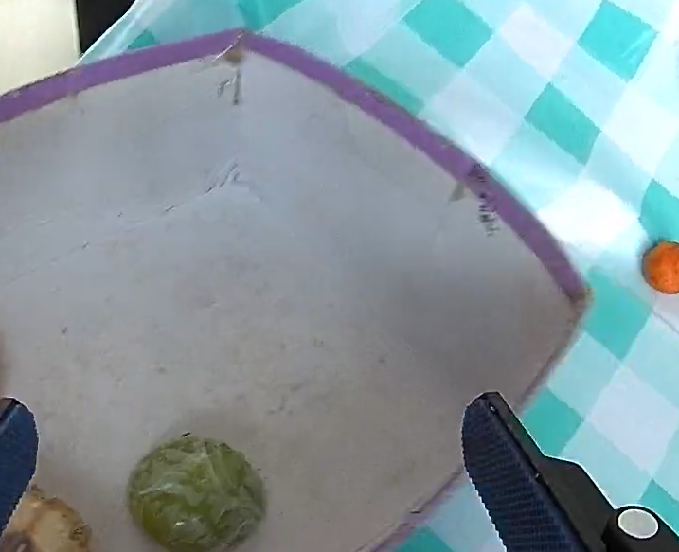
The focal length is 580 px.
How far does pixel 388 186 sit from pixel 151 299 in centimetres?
15.1

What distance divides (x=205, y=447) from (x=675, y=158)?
41.9 centimetres

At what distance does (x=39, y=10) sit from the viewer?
0.52m

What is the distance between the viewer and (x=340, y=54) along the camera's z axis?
15.05 inches

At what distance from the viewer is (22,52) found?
460mm

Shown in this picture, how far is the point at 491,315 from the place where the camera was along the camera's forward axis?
10.83 inches

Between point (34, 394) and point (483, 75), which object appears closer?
point (34, 394)

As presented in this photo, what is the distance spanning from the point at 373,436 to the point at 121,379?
0.446ft

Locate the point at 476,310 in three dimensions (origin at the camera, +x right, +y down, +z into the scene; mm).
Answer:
(68, 17, 283)

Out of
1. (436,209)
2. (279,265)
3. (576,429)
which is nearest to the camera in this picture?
(436,209)

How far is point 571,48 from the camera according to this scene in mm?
445

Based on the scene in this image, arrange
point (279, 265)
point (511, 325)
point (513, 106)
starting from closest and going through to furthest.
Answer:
point (511, 325) < point (279, 265) < point (513, 106)

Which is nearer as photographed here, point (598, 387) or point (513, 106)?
point (598, 387)

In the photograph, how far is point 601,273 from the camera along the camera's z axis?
0.40m

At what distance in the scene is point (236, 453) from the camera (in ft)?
0.83

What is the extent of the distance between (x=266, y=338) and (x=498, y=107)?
0.24m

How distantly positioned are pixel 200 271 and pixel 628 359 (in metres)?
0.28

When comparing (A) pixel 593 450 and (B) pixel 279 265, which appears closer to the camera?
(A) pixel 593 450

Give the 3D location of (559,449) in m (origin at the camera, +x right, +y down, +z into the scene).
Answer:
(0.126, 0.097, 0.305)

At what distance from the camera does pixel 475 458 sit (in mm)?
112

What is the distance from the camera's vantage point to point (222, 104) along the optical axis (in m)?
0.35

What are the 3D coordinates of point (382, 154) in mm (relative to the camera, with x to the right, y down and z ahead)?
(23, -62, 299)

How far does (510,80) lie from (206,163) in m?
0.24
